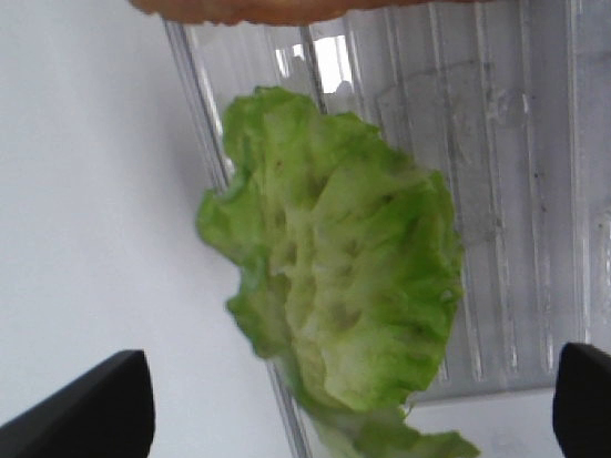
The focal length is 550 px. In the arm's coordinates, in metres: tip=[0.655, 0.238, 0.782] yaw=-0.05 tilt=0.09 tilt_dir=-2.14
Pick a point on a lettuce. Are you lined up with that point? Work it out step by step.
Lettuce: pixel (334, 226)
Where the gripper would land: (355, 312)
Gap right in the image ≈ -0.006 m
Gap up in the image ≈ 0.025 m
Image right, in the arm's axes = (cos(yaw), sin(yaw)) = (cos(-0.05), sin(-0.05)) = (0.999, -0.050)
Image up, in the arm's axes = (-sin(yaw), cos(yaw)) = (0.050, 0.999)
Move = gap right × image right + gap up × image up = -0.006 × (0.999, -0.050) + 0.025 × (0.050, 0.999) = (-0.005, 0.025) m
New position = tip + move = (0.655, 0.238) + (-0.005, 0.025) = (0.650, 0.263) m
Distance to move = √((-0.005)² + 0.025²) = 0.025 m
Lined up (within 0.02 m)? 0.025 ≥ 0.02, so no
